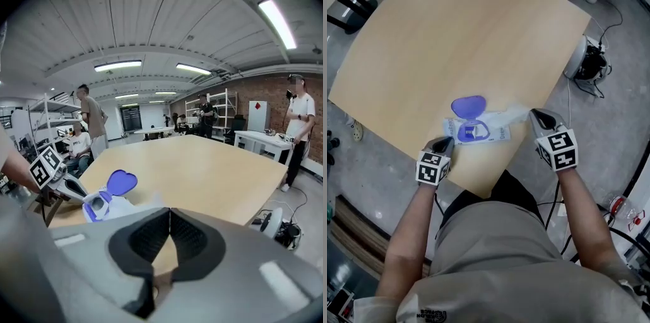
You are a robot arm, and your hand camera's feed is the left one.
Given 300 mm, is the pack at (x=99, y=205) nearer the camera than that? Yes.
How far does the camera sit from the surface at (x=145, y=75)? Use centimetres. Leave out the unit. 313.2
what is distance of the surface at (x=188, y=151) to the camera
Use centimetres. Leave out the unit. 60.9
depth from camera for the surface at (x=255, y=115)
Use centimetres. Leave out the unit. 177.3
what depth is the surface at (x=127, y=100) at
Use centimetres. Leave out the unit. 533.3
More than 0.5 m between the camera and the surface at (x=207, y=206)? No.
